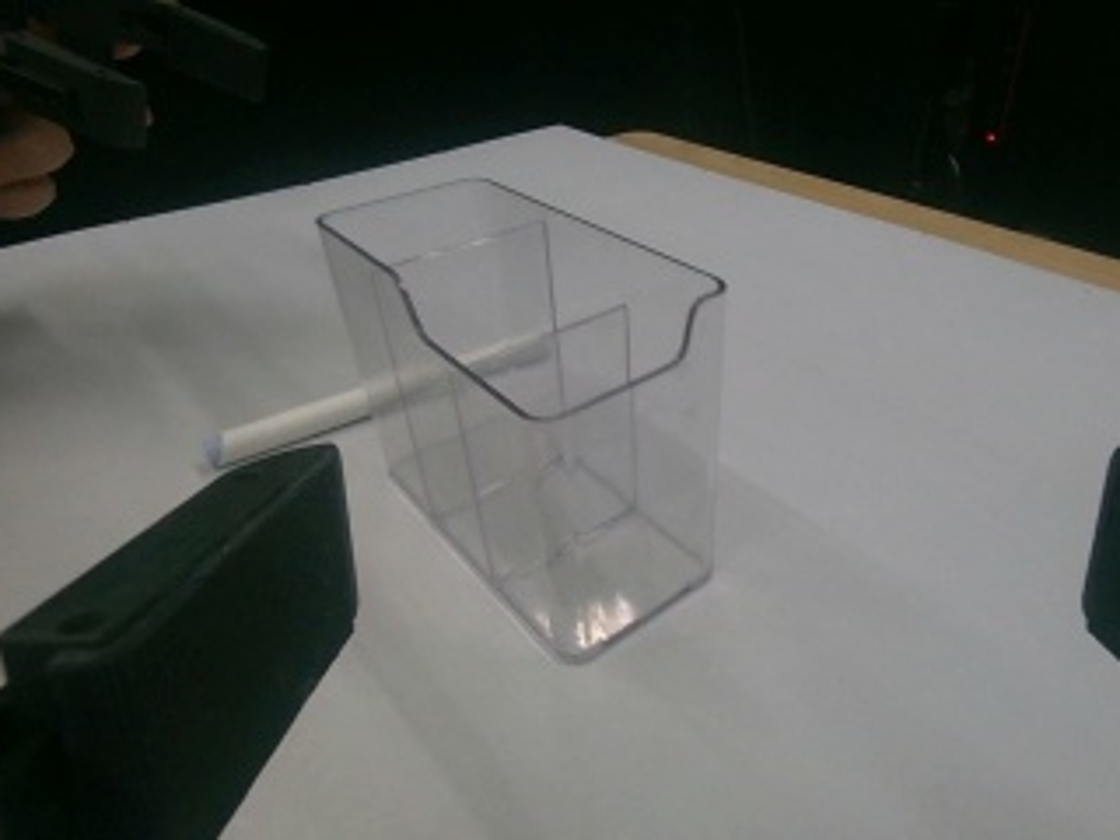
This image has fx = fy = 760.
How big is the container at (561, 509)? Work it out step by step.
Physical span ≈ 15.1 cm
Edges: (501, 187), (624, 632)
Span in the image = √((624 - 501)² + (632 - 187)²) = 462 px
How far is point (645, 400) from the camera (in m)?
0.18
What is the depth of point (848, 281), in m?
0.43
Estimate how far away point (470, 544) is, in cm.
23.5
